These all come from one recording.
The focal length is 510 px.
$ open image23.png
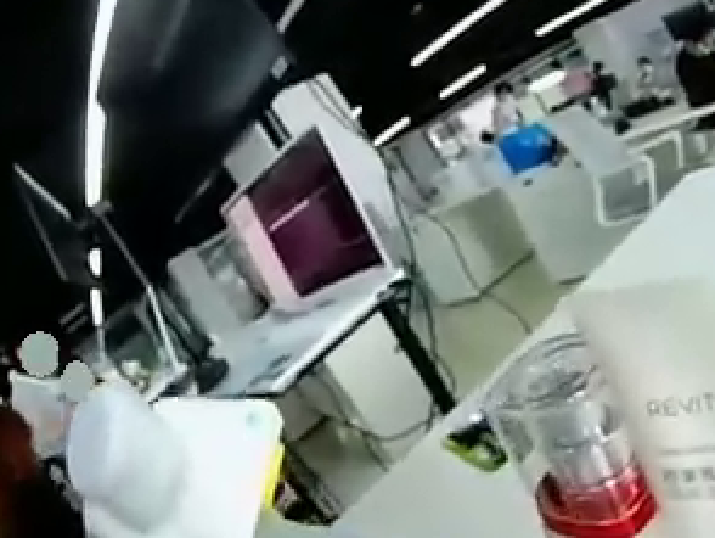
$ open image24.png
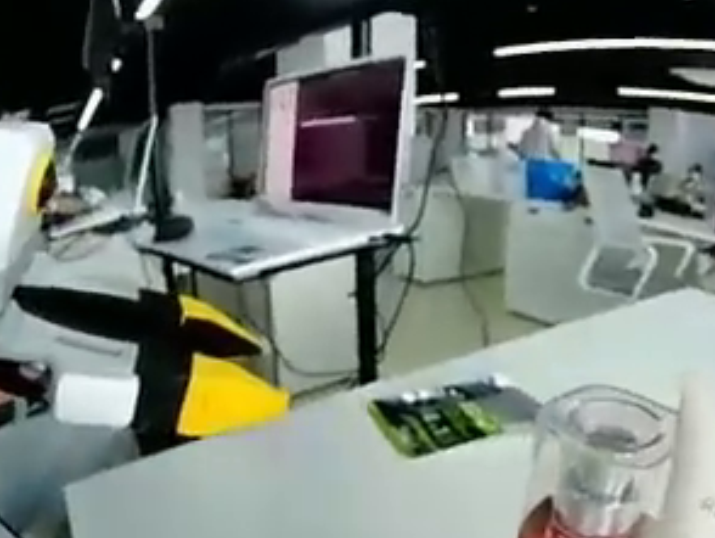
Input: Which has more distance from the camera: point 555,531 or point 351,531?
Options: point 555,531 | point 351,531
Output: point 351,531
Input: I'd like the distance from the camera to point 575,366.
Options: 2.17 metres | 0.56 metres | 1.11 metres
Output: 0.56 metres
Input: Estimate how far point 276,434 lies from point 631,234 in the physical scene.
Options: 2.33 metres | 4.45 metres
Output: 2.33 metres
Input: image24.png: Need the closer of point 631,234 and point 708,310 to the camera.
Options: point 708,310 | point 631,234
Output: point 708,310
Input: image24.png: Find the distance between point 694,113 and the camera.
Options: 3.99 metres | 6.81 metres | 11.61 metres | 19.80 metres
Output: 3.99 metres
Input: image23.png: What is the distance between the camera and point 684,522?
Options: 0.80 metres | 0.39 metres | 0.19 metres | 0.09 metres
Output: 0.09 metres
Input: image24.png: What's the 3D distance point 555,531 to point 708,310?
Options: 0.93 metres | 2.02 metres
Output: 0.93 metres
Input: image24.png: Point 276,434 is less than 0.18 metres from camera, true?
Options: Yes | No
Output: No
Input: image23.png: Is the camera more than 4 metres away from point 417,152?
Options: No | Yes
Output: Yes
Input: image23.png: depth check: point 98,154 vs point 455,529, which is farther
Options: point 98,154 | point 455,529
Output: point 98,154
